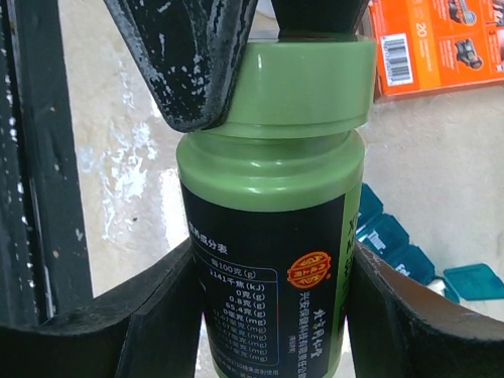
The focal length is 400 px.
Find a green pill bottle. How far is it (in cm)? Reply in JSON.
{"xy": [269, 178], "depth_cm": 9.0}
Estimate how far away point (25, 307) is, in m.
0.290
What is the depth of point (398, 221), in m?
0.301
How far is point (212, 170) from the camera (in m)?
0.092
